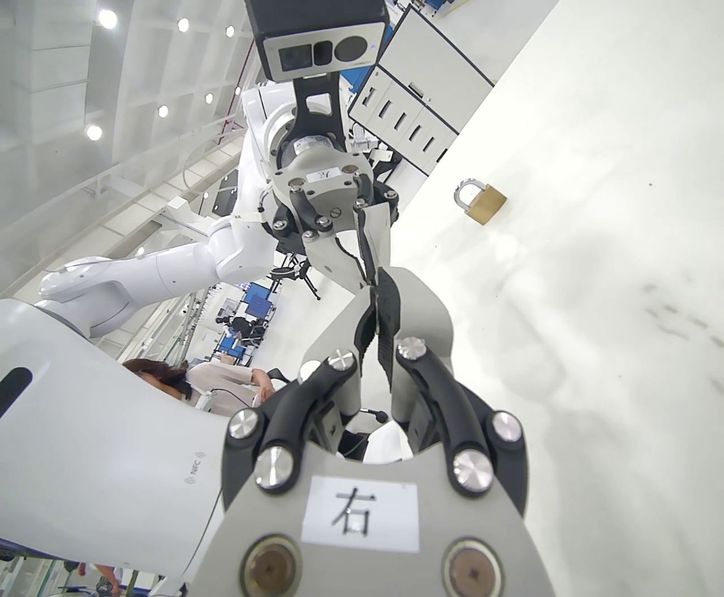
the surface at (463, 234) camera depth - 388mm
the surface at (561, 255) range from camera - 236mm
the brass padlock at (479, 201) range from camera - 340mm
